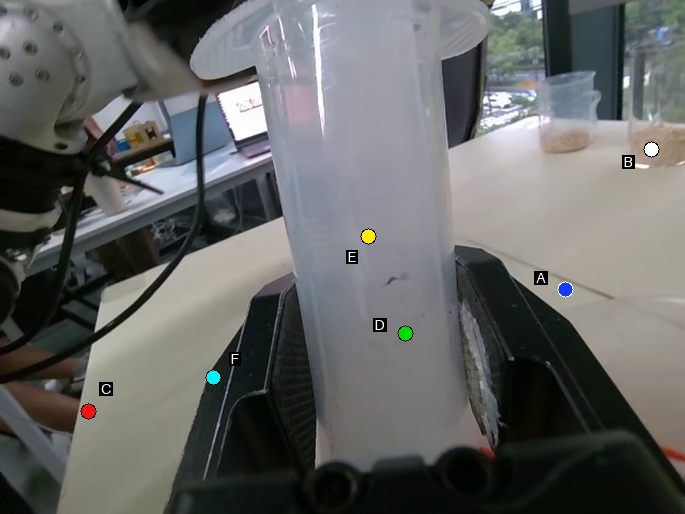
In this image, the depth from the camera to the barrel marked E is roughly 2.9 inches.
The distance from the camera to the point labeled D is 3.0 inches.
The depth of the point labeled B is 17.3 inches.
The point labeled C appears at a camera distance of 11.7 inches.
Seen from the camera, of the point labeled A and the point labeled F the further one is the point labeled A.
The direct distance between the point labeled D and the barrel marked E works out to 0.7 inches.
